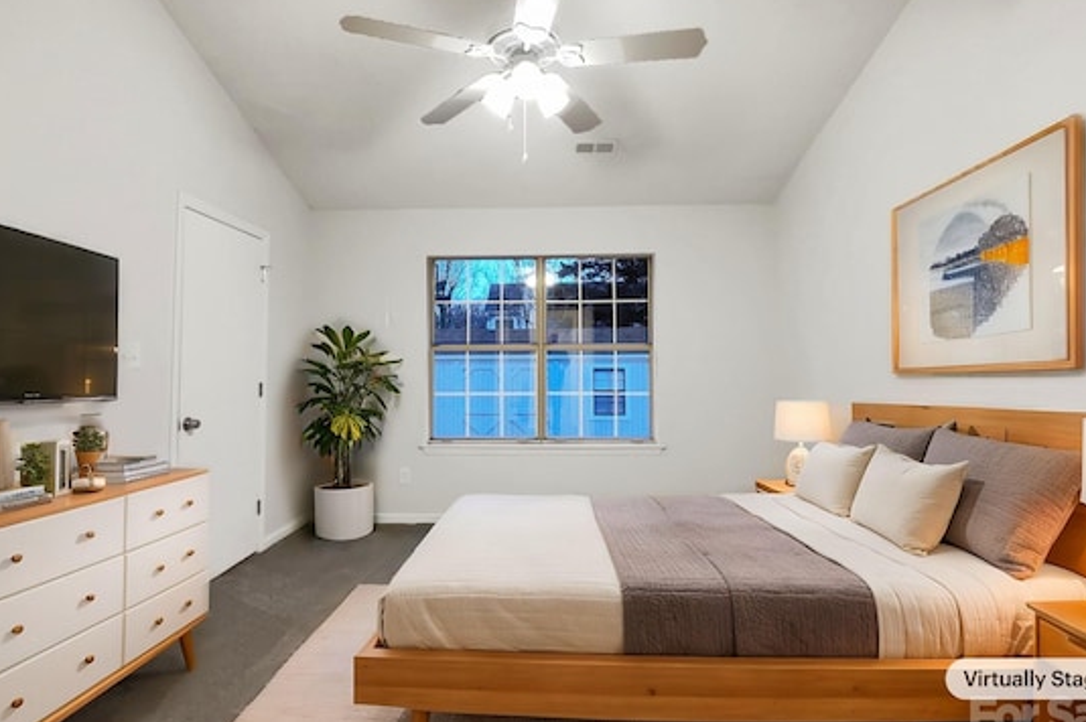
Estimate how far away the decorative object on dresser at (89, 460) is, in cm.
243.2
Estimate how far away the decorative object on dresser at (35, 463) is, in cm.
215.8
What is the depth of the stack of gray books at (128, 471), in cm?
244.4
